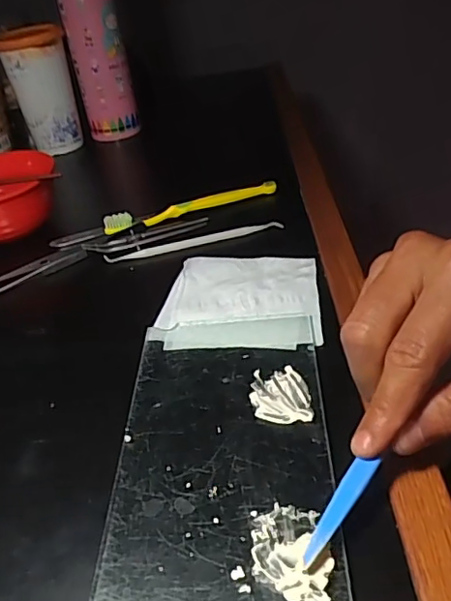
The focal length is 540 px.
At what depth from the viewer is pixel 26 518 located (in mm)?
245

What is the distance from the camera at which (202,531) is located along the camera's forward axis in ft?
0.737

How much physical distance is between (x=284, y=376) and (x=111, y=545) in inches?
4.85

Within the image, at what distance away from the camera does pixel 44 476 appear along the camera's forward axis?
264mm

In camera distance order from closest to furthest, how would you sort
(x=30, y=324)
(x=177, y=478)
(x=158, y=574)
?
(x=158, y=574), (x=177, y=478), (x=30, y=324)

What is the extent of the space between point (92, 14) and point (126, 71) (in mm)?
69

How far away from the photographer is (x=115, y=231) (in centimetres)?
45.4

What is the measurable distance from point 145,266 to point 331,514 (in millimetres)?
258

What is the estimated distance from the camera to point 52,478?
0.857 ft

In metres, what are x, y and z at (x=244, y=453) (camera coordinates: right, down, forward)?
(0.009, 0.074, 0.257)

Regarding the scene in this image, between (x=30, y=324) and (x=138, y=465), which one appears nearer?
(x=138, y=465)

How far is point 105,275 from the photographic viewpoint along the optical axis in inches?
16.43

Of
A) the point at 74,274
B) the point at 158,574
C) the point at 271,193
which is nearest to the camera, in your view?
the point at 158,574

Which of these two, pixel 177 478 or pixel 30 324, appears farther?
pixel 30 324

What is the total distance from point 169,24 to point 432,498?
1.068 metres

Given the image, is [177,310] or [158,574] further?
[177,310]

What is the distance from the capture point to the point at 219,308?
0.355 m

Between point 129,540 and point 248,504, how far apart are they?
54 mm

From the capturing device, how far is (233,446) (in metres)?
0.261

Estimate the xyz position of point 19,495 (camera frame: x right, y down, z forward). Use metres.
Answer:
(-0.102, 0.097, 0.258)

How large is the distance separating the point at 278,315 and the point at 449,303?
13.1 cm

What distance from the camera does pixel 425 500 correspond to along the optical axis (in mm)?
227

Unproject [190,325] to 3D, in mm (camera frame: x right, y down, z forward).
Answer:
(-22, 16, 341)
